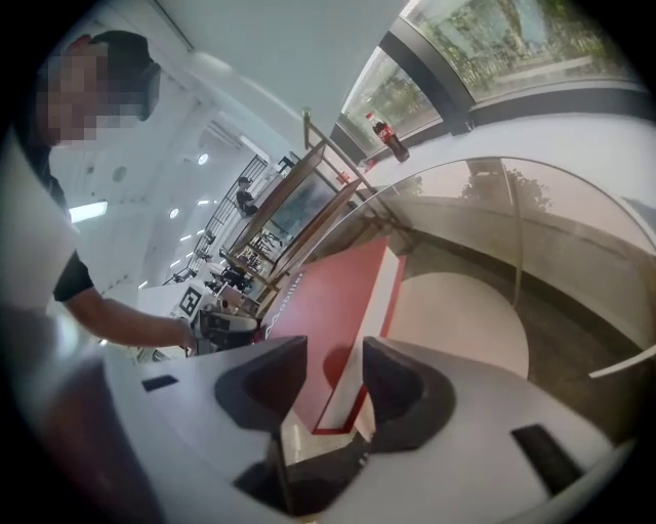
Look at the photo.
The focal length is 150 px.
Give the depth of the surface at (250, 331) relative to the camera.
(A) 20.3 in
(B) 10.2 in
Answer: (B)
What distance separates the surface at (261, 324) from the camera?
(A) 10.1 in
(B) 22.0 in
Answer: (A)
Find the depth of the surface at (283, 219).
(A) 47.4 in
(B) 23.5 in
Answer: (A)
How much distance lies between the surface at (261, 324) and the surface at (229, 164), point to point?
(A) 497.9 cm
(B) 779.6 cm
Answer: (B)
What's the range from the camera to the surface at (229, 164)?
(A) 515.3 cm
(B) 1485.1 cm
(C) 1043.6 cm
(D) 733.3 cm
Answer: (A)
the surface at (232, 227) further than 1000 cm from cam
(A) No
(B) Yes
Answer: (A)
